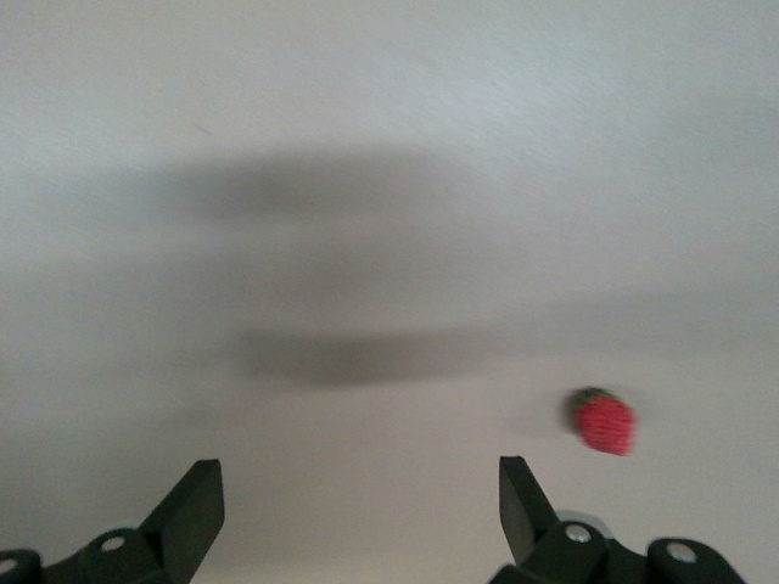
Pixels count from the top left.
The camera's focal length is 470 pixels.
[request] is the strawberry @ (604,420) left of the jaws
Reply YES or NO.
[reply] NO.
[request] find the forward offset of the strawberry @ (604,420) from the fingertips along the tool axis
Round it.
[reply] About 9 cm.
